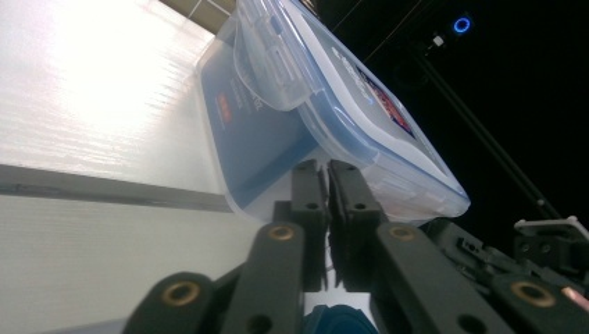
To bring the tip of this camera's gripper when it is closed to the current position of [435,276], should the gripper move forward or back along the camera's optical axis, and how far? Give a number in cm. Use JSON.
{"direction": "back", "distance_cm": 5.8}

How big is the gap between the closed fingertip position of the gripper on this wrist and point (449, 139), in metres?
1.277

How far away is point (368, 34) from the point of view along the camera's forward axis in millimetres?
1269

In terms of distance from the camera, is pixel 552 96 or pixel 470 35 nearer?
pixel 552 96

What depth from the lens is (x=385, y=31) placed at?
1262 millimetres

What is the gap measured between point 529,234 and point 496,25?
3.961 feet

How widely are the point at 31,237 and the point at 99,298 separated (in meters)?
0.071

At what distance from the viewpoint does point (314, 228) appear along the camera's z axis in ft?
0.275

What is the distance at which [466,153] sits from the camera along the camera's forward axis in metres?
1.176

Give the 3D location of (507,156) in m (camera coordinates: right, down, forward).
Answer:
(0.769, -0.039, 1.081)

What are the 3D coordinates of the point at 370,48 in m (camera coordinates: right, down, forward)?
(0.335, -0.529, 1.335)

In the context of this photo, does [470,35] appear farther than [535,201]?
Yes

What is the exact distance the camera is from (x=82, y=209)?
10.73 inches

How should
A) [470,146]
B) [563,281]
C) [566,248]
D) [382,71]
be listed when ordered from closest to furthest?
[563,281], [566,248], [470,146], [382,71]

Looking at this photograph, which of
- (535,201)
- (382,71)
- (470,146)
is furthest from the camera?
(382,71)

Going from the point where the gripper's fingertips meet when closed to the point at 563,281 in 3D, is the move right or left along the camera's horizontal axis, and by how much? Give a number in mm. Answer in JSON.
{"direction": "right", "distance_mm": 184}

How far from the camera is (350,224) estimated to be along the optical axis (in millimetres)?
81

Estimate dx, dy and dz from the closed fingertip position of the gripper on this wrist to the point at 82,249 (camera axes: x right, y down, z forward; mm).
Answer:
(-190, 63, 141)

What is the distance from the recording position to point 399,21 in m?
1.221

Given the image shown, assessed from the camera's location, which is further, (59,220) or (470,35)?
(470,35)

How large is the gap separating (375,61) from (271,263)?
1470 millimetres

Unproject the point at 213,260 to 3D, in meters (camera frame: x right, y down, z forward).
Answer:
(-0.093, 0.107, 0.343)

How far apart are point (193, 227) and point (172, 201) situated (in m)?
0.039

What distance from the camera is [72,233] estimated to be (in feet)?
0.841

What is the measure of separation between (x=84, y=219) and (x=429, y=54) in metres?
1.406

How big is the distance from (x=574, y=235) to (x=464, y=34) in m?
1.236

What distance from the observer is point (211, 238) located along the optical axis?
1.182 ft
